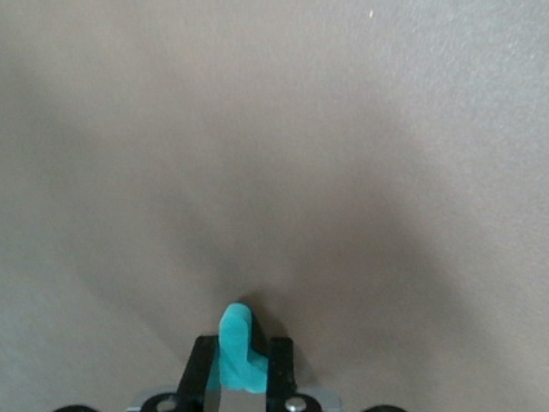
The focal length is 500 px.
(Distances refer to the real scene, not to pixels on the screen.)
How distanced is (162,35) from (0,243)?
9.0cm

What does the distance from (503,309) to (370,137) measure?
0.063 meters

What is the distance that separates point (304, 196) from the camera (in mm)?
148

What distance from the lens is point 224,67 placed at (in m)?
0.144

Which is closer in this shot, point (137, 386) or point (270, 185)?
point (270, 185)

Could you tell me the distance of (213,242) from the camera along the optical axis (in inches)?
6.15

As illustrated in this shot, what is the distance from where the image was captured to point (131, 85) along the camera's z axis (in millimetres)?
150

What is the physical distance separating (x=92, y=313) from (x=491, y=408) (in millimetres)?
129

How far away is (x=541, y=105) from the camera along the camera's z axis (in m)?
0.132

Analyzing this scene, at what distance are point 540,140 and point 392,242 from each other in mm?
49

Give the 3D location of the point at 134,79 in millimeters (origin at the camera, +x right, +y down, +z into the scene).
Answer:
(-42, -38, 149)

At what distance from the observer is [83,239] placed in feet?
0.535

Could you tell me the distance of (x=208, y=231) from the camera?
15.6cm

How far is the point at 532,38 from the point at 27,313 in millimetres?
178

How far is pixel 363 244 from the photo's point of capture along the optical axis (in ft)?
0.488

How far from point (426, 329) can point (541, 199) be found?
5.0cm

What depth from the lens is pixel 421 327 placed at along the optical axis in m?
0.151

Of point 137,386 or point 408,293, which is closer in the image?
point 408,293

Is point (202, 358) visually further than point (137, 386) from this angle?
No

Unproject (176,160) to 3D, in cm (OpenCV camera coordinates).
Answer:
(-3.0, -1.4, 15.2)

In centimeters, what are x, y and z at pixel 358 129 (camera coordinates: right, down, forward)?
(2.4, -2.2, 14.2)
